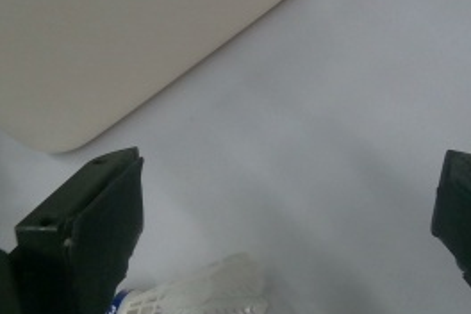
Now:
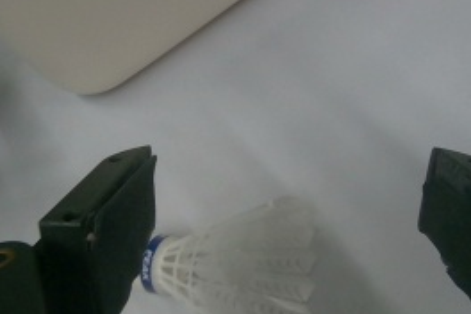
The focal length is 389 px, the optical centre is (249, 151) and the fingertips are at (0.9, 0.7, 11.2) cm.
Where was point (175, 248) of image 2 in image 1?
[138, 303]
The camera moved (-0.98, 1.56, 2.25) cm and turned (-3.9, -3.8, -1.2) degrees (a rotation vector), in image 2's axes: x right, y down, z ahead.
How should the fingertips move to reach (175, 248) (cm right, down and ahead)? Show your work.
In image 1: (138, 303)
Lens distortion: small
Without the rotation = (138, 303) rotated by (3.9, 3.8, 1.2) degrees = (165, 269)
Parallax in y = 269 - 248 = 21 px
Pixels from centre = 269 - 151 = 118 px
Depth = (focal length × move down - pixels from centre × move ahead) / parallax = (389 × 1.56 - 118 × 2.25) / 21 = (606.84 - 265.5) / 21 = 341.34 / 21 = 16.3 cm
Right of the camera = (x - centre x) × depth / focal length = (175 - 249) × 16.3 / 389 = -3.1 cm
Down from the camera = (y - centre y) × depth / focal length = (248 - 151) × 16.3 / 389 = 4.1 cm
From the fingertips = (right, down, depth) - fingertips = (-3.1, 4.1, 16.3) - (0.9, 0.7, 11.2) = (-4.0, 3.4, 5.1) cm
Would closing now pinch that exact spot? no
